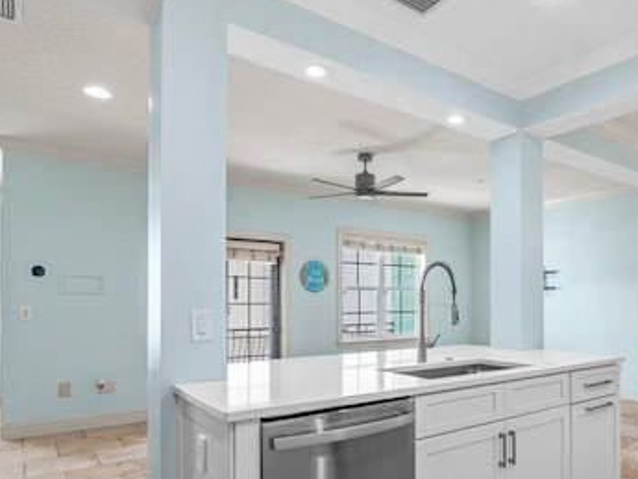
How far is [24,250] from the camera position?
530cm

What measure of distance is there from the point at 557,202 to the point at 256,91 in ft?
15.8

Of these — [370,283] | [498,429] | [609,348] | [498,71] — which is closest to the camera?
[498,429]

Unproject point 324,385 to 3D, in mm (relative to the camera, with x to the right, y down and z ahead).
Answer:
(33, 584, 1937)

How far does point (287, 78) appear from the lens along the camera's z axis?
139 inches

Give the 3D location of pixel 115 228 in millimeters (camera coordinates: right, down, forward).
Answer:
(-2019, -65, 5683)

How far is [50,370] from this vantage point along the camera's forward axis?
17.3 ft

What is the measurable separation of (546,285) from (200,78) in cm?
600

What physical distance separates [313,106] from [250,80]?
1.77ft

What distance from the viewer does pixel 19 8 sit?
9.62 ft

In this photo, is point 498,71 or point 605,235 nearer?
point 498,71

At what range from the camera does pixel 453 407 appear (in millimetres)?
1973

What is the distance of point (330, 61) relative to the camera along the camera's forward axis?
267 centimetres

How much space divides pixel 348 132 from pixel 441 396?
2993mm

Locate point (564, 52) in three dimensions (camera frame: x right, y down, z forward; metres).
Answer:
(1.52, -1.14, 2.95)

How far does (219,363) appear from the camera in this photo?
2.18m

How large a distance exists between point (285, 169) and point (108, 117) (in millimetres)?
1826

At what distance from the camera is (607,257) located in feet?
19.7

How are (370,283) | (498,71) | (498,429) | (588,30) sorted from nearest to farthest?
(498,429) → (588,30) → (498,71) → (370,283)

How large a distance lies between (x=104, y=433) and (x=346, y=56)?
14.2 ft

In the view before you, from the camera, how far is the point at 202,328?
216 centimetres

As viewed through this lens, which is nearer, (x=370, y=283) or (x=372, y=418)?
(x=372, y=418)

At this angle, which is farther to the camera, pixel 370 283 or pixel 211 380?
pixel 370 283
